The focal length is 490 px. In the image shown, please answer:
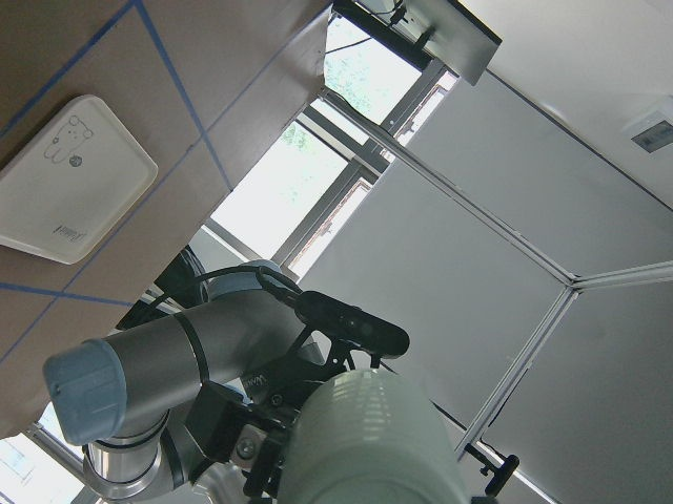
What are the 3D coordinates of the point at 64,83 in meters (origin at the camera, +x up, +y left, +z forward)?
(0.194, 0.308, 0.552)

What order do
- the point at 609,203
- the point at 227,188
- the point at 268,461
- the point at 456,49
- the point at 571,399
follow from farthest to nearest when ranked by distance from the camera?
the point at 609,203 → the point at 571,399 → the point at 227,188 → the point at 456,49 → the point at 268,461

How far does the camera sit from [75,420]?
14.12 inches

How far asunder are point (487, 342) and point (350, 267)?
2.764 ft

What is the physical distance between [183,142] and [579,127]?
2544 mm

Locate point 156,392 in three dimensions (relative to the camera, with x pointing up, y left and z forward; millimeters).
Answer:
(-111, 145, 391)

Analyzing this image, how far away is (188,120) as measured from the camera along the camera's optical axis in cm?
85.7

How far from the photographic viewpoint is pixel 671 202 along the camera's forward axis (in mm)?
2748

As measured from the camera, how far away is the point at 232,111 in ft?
3.247

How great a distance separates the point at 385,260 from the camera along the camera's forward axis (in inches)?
105.68

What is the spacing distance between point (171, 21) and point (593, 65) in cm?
227.4

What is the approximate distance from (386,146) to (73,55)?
3.079 ft

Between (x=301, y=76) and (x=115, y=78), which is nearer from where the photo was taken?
(x=115, y=78)

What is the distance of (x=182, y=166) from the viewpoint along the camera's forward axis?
3.164ft

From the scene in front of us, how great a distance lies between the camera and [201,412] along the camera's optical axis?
0.233m

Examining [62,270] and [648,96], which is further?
[648,96]

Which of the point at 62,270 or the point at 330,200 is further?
the point at 330,200

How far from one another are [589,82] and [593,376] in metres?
1.537

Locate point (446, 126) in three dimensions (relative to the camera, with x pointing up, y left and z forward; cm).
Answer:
(74.7, -64.2, 285.4)

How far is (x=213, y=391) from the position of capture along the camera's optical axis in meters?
0.236

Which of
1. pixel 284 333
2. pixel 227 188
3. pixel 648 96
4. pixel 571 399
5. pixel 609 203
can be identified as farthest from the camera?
pixel 609 203

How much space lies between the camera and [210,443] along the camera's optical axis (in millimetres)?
219

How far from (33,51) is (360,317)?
0.428 meters
